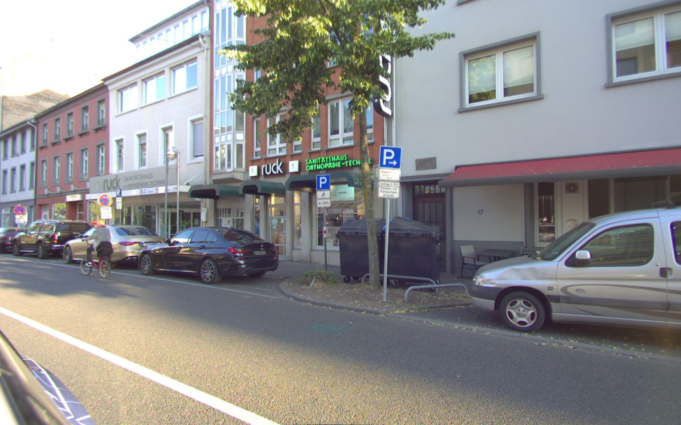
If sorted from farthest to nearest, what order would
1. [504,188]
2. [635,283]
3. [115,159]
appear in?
[115,159], [504,188], [635,283]

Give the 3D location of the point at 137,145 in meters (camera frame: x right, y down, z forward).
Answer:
(-11.09, -3.59, 19.86)

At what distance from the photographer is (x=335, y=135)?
1249 centimetres

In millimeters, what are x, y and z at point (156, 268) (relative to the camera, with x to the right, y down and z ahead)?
(-5150, 1596, 10180)

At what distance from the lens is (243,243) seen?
8.69m

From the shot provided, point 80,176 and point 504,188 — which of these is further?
point 80,176

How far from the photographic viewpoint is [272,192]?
1291cm

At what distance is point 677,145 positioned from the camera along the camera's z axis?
740 centimetres

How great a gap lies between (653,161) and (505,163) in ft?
9.85

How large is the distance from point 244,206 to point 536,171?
1099 centimetres

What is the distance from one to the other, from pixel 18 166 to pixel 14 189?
8.29ft

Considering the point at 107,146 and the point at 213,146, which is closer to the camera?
the point at 213,146

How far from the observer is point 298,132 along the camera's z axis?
762 centimetres

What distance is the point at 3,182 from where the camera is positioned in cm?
3268

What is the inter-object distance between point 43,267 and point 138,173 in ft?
20.0

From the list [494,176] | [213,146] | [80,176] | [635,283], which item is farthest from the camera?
[80,176]

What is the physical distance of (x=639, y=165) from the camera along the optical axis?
6375mm

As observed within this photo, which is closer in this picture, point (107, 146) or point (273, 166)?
point (273, 166)

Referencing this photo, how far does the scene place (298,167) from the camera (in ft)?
42.9

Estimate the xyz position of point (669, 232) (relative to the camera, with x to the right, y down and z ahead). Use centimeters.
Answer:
(401, 25, 425)

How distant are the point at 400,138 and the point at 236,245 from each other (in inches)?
233

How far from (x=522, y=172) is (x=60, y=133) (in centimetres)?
3043

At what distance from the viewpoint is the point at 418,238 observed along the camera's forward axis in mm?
7826
